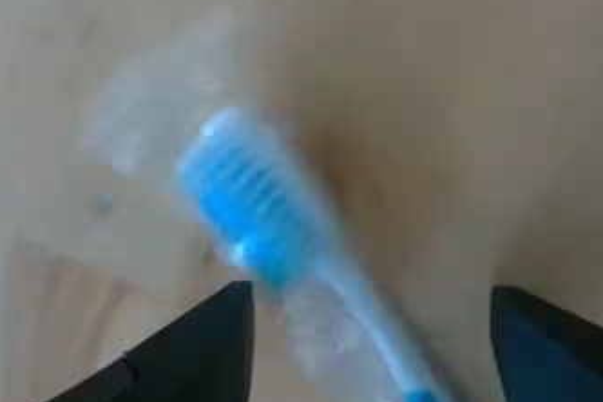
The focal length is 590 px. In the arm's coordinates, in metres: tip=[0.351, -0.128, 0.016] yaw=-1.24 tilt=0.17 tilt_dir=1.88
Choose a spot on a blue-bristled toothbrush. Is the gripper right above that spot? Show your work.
Blue-bristled toothbrush: pixel (245, 180)
Where the gripper would land: (377, 288)
Offset right in the image ≈ -0.024 m
Offset up in the image ≈ 0.022 m
Image right, in the arm's axes = (cos(yaw), sin(yaw)) = (cos(-1.24), sin(-1.24)) = (0.325, -0.946)
Image up, in the arm's axes = (-sin(yaw), cos(yaw)) = (0.946, 0.325)
Move = offset right * image right + offset up * image up = -0.024 * (0.325, -0.946) + 0.022 * (0.946, 0.325) = (0.013, 0.030) m
Target = tip + move = (0.351, -0.128) + (0.013, 0.030) = (0.364, -0.098) m
Distance to move = sqrt(0.013^2 + 0.030^2) = 0.033 m
Lined up (within 0.02 m)? 0.033 >= 0.02, so no
